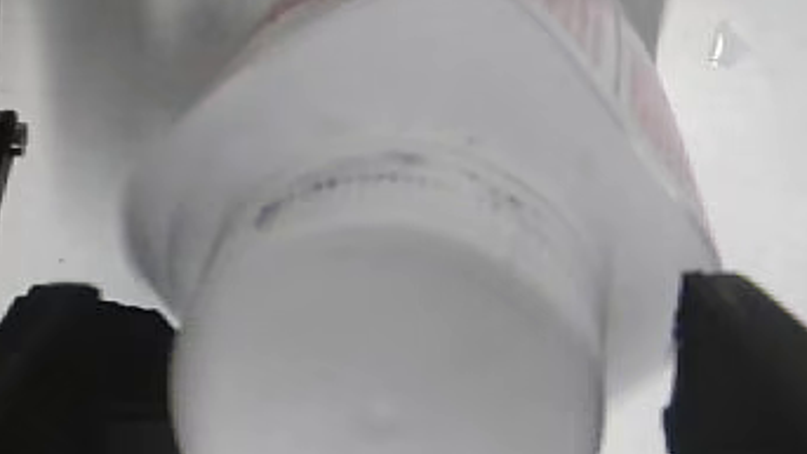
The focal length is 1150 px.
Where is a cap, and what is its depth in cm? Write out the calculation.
Position in the image: (387, 412)
Edge pixels: (175, 370), (601, 370)
Size in pixels = 601 − 175 = 426 px
True size ≈ 4.0 cm
Depth = focal length × true size ÷ size in pixels = 1150 × 4.0 ÷ 426 = 10.8 cm
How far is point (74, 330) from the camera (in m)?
0.108
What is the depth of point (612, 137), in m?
0.125
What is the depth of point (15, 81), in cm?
24.1
